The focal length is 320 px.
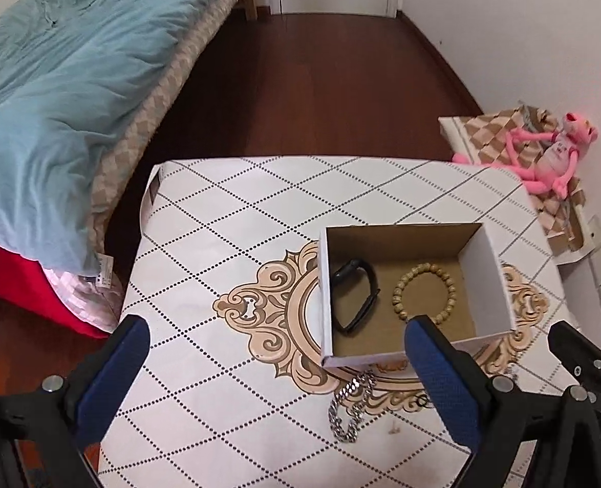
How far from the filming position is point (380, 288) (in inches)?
13.27

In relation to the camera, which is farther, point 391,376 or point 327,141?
point 327,141

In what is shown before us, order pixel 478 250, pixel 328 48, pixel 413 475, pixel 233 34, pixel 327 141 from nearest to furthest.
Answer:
pixel 413 475, pixel 478 250, pixel 327 141, pixel 328 48, pixel 233 34

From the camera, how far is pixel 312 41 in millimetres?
1579

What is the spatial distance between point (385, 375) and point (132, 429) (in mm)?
268

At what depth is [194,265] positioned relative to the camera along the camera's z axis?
352 mm

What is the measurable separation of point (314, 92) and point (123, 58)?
0.977 meters

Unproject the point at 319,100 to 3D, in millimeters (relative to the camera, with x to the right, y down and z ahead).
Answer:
(88, -611, 1245)

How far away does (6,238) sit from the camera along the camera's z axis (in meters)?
0.276

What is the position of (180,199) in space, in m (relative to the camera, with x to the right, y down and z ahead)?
(-0.163, -0.060, 0.402)

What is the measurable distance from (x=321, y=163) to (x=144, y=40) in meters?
0.479

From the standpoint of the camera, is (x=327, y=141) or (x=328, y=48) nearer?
(x=327, y=141)

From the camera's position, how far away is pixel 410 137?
1.131m

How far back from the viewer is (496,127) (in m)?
0.777

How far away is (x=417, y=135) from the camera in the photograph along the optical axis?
1.140m

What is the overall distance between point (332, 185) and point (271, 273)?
0.487ft

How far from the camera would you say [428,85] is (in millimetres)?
1341

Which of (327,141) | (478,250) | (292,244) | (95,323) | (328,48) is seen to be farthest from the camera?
(328,48)

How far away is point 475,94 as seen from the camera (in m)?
1.148

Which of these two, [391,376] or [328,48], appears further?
[328,48]

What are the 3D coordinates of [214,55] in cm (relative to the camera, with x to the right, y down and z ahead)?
(-47.1, -106.8, 150.0)

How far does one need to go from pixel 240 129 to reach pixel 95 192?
0.815 m

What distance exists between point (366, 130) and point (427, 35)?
1.045m
